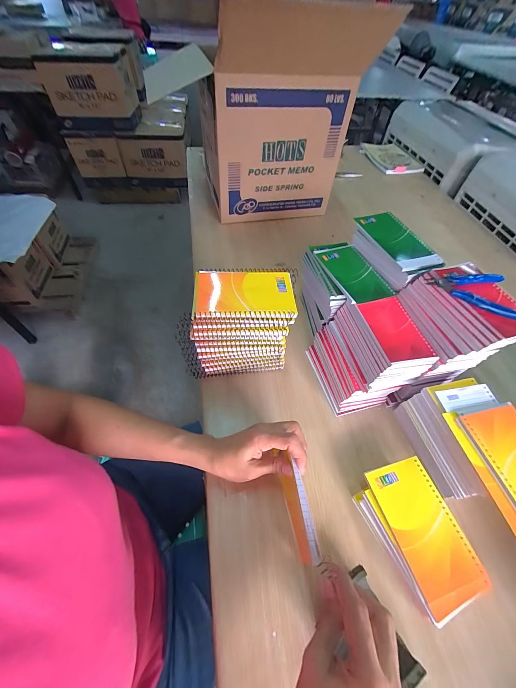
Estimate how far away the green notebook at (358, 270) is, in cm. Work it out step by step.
Opposite edges: (313, 248), (394, 294)
Actual size ≈ 15.2 cm
Size in the image = √((394 - 313)² + (294 - 248)²) = 93 px
Focal length ≈ 270 px
Distance from the camera = focal length · actual size / size in the image = 270 · 15.2 / 93 = 44.1 cm
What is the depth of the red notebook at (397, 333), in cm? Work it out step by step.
Opposite edges: (388, 297), (433, 363)
Actual size ≈ 11.3 cm
Size in the image = √((433 - 388)² + (363 - 297)²) = 80 px
Distance from the camera = focal length · actual size / size in the image = 270 · 11.3 / 80 = 38.1 cm
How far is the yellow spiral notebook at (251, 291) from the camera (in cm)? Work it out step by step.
Opposite edges: (193, 294), (294, 294)
Actual size ≈ 13.7 cm
Size in the image = 294 - 193 = 101 px
Distance from the camera = focal length · actual size / size in the image = 270 · 13.7 / 101 = 36.6 cm
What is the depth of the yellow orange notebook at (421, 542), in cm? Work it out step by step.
Opposite edges: (378, 467), (467, 605)
Actual size ≈ 19.2 cm
Size in the image = √((467 - 378)² + (605 - 467)²) = 164 px
Distance from the camera = focal length · actual size / size in the image = 270 · 19.2 / 164 = 31.6 cm
